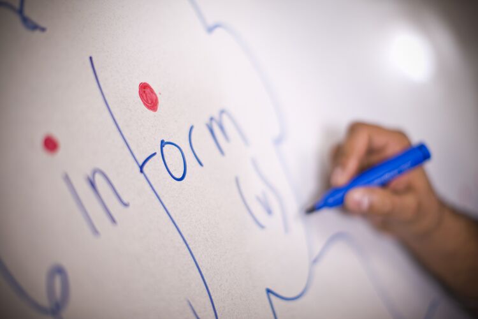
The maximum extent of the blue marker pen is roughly 0.12 metres.
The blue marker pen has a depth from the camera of 0.28 metres.
